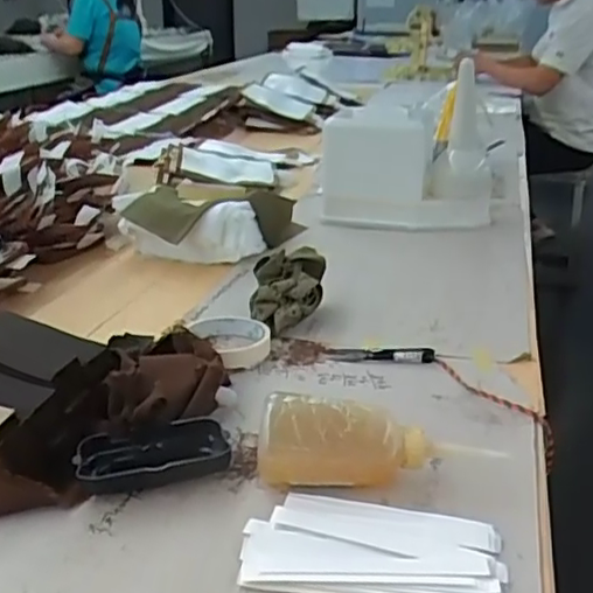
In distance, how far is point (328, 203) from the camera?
1.046 meters

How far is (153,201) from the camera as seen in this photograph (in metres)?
0.929

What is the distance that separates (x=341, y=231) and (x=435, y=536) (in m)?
0.685

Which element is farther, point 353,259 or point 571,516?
point 571,516

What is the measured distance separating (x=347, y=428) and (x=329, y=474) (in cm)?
3.7

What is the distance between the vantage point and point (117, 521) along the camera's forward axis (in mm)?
486

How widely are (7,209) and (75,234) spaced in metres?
0.102

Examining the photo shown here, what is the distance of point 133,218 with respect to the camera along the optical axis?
0.919 meters

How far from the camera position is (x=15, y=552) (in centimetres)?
45.9

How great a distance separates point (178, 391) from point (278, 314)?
0.173m

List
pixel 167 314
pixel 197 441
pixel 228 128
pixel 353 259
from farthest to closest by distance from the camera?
pixel 228 128 → pixel 353 259 → pixel 167 314 → pixel 197 441

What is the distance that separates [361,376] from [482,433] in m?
0.129

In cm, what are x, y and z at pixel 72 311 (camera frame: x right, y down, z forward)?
(-26.3, 1.7, 82.1)

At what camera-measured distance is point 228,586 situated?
0.434 metres

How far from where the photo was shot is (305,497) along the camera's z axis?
0.496 m

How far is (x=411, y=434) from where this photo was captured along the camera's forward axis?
51.6 centimetres

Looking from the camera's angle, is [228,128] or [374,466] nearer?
[374,466]

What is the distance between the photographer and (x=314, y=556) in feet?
1.459

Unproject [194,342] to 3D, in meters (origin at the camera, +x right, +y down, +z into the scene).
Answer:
(-0.094, 0.042, 0.642)

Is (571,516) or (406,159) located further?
(571,516)

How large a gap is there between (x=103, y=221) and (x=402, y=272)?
469 mm

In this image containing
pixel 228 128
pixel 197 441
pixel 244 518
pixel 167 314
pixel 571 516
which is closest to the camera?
pixel 244 518

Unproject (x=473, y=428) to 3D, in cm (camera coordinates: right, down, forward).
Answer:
(14.6, 10.9, 58.3)
